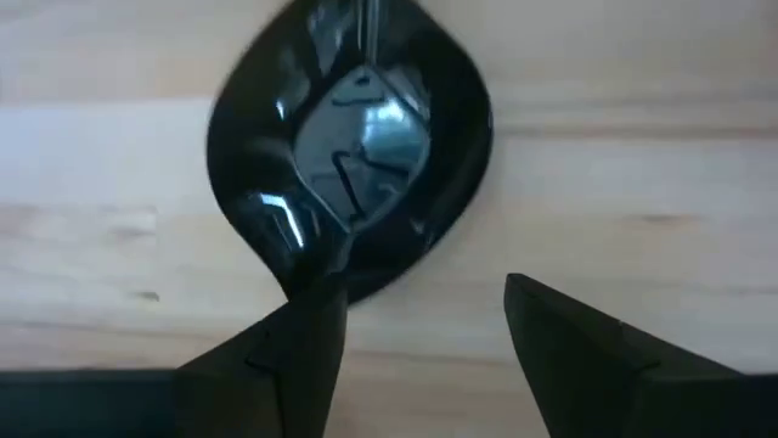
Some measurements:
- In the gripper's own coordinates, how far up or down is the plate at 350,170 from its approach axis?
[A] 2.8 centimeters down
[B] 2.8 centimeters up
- [B] 2.8 centimeters up
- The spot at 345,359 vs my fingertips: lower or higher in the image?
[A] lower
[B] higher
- [A] lower
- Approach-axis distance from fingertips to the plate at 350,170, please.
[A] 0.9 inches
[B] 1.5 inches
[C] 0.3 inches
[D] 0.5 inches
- [A] 0.9 inches
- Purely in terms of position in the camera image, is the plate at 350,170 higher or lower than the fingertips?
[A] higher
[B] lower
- [A] higher
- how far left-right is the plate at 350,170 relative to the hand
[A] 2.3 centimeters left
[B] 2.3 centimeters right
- [A] 2.3 centimeters left
